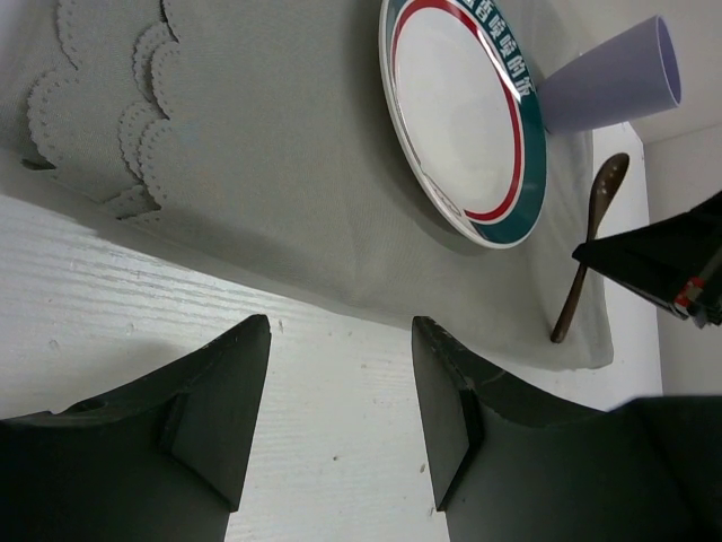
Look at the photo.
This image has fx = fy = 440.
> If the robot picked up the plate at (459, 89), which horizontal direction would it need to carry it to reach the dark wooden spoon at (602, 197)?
Right
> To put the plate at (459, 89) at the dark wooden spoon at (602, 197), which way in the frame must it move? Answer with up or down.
Down
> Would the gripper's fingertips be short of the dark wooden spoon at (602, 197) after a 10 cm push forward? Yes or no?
Yes
